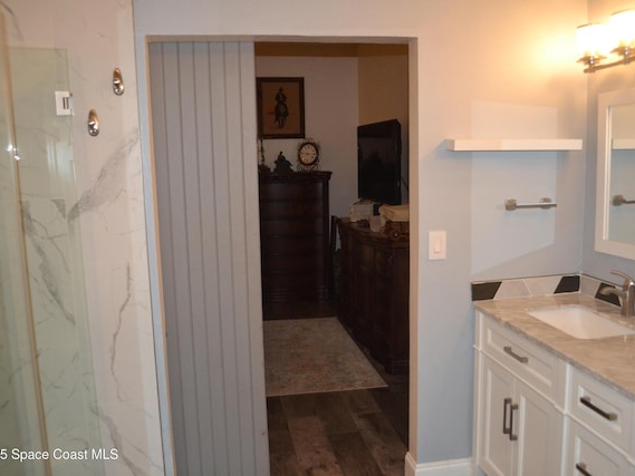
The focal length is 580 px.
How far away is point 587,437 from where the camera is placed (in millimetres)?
1862

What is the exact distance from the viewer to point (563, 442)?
198 centimetres

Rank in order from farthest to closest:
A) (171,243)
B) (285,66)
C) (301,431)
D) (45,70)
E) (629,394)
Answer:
(285,66) → (301,431) → (171,243) → (45,70) → (629,394)

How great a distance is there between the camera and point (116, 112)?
7.27 feet

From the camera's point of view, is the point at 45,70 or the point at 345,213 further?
the point at 345,213

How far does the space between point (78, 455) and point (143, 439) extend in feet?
0.82

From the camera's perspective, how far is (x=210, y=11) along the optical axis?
2.27 metres

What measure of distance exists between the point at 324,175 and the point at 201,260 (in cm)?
351

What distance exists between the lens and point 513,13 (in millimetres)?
2507

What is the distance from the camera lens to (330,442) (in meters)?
3.15

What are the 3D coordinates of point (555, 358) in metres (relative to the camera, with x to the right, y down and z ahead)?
(0.83, 0.42, 2.02)

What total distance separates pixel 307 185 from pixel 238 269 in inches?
136

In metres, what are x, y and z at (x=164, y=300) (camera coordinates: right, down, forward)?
(-0.66, 0.27, 2.52)

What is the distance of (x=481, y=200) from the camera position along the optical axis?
2600 mm

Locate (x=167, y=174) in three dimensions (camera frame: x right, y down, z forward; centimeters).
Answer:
(-63, -27, 245)

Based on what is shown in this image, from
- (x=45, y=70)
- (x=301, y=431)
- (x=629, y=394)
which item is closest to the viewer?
(x=629, y=394)

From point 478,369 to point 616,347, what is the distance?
731mm

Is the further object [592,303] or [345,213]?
[345,213]

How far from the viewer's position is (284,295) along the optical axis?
241 inches

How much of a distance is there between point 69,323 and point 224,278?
0.65 metres

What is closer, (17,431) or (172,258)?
(17,431)

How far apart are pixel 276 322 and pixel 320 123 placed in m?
2.33

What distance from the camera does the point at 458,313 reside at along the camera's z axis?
2.65 meters
